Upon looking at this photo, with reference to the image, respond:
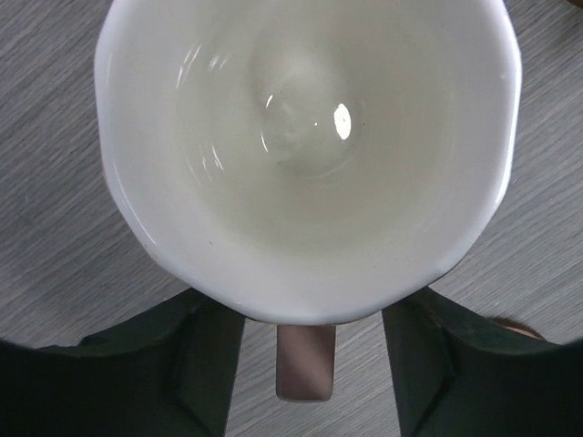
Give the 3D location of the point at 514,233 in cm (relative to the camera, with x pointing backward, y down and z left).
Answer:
(-19.7, 0.8, -11.6)

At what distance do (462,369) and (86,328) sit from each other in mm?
214

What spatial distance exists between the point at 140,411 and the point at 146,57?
0.210 feet

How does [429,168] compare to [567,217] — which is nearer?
[429,168]

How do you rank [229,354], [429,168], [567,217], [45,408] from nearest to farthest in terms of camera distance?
[45,408], [429,168], [229,354], [567,217]

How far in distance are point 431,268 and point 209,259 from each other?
4.5 centimetres

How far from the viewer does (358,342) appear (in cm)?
21.5

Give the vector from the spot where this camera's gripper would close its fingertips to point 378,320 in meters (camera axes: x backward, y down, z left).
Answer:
(-0.062, 0.037, -0.039)

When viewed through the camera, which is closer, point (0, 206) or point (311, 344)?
point (311, 344)

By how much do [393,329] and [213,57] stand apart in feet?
0.30

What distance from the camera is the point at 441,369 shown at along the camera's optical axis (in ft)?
0.24

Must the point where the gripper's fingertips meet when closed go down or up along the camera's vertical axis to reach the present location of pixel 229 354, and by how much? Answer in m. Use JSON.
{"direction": "down", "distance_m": 0.023}

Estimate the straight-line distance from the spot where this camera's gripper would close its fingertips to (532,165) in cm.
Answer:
12.8

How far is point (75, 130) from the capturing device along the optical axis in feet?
0.65

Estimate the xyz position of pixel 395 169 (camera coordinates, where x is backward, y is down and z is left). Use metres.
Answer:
(-0.093, -0.012, -0.025)

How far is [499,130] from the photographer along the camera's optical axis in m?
0.07

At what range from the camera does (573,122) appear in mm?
184

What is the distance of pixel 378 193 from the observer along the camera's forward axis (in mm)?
94

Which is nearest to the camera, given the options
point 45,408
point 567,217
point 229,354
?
point 45,408

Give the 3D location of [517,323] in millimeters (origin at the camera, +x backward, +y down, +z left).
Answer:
(-208, 58, -125)

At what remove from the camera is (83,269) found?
0.21m

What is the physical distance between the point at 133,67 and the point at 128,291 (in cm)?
16.4

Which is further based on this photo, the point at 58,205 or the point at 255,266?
the point at 58,205

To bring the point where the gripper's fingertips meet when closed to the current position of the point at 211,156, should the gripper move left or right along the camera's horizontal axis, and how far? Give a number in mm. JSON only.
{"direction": "left", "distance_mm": 27}

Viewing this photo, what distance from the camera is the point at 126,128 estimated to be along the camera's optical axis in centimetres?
7.9

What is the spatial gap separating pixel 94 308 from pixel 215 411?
5.59 inches

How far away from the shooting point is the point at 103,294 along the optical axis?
0.22m
